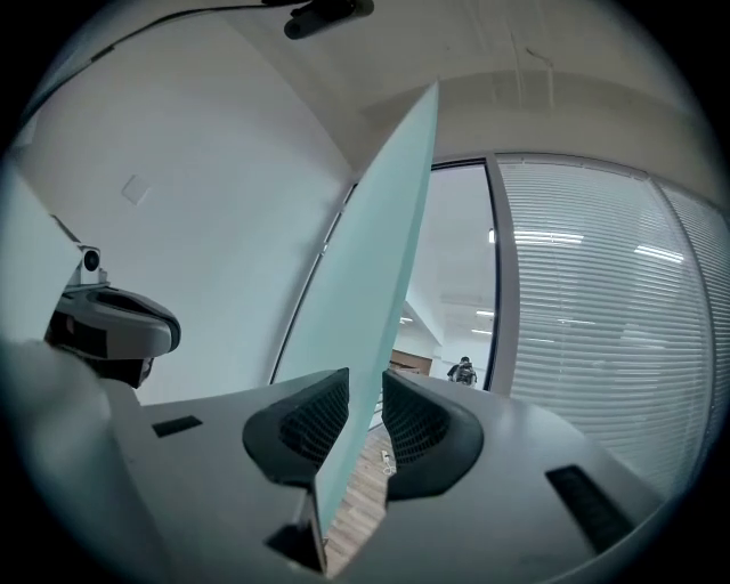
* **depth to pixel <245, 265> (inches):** 23.7
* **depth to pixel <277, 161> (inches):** 23.9
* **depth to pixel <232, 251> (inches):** 21.7
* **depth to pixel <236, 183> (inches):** 19.8
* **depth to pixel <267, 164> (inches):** 22.7
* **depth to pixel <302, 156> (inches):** 27.3
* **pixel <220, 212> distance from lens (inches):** 19.1
